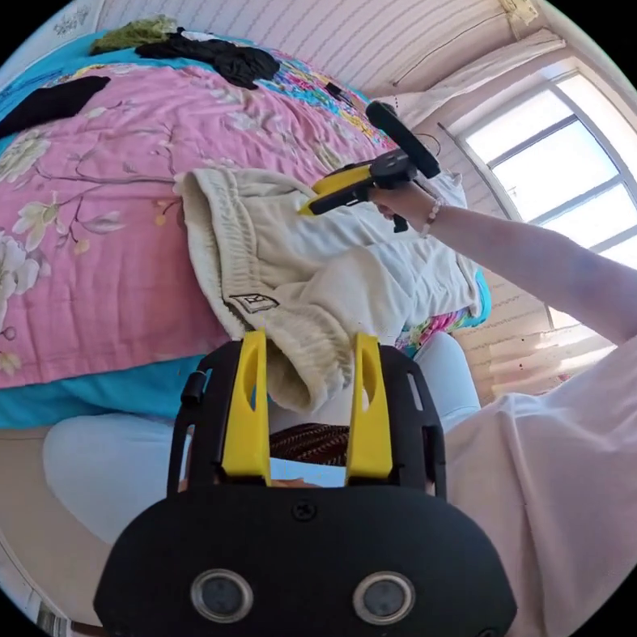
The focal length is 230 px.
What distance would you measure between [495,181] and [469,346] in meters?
1.450

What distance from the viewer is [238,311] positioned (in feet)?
0.785

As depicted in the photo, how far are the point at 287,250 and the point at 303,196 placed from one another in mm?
106

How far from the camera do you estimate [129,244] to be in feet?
0.648

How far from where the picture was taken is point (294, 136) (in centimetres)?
48.0

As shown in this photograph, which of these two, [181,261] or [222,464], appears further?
[181,261]

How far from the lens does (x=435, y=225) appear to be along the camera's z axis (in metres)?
0.298

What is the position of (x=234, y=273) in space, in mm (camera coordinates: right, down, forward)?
(-100, -54, 257)

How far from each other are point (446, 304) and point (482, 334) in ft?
4.350

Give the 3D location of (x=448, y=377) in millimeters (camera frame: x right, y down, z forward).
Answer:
(284, 125, 438)

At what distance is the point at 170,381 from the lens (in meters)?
0.221

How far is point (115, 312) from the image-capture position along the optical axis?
6.89 inches

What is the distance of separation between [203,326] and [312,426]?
61.5 centimetres

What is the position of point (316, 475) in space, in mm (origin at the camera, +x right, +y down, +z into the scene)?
(-2, 204, 254)

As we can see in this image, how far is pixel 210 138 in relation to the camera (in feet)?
1.023

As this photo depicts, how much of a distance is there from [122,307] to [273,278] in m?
0.183

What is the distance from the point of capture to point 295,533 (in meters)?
0.038

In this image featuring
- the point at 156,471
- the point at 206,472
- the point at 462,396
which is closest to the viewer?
the point at 206,472

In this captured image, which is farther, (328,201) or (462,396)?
(462,396)

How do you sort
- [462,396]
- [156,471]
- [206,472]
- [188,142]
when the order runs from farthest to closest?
1. [462,396]
2. [188,142]
3. [156,471]
4. [206,472]

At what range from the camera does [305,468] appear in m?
0.262

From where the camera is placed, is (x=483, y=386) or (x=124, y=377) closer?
(x=124, y=377)

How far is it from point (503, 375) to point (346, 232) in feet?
5.595
